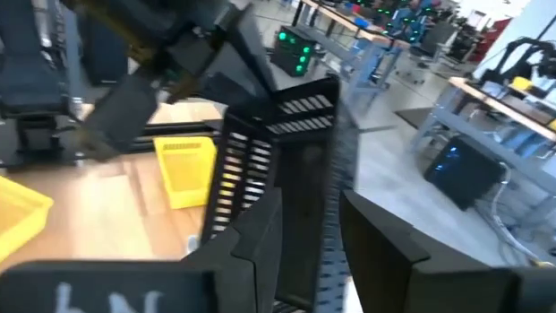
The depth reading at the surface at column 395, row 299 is 0.2 feet.
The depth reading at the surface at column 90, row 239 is 1.4 feet.
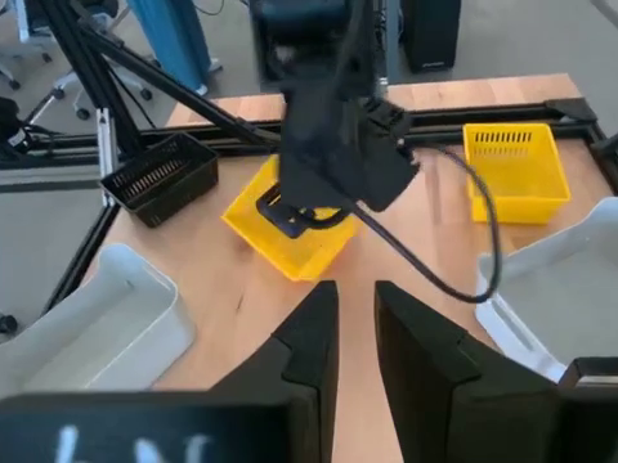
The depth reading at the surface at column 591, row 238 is 1.6 feet.
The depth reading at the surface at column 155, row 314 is 1.6 feet.
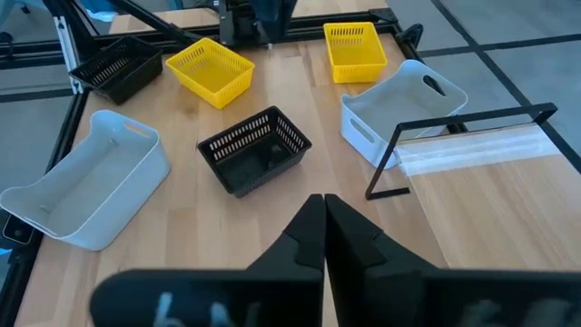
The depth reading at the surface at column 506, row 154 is 1.2 feet.
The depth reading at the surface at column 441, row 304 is 0.1 feet.
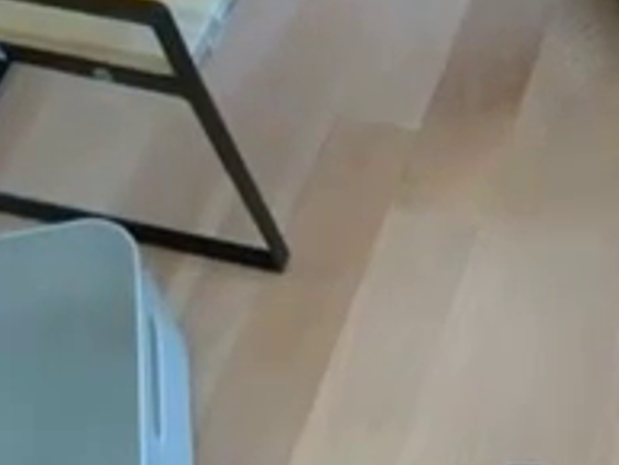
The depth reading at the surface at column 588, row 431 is 1.5 feet.
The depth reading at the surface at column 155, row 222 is 1.9 feet.
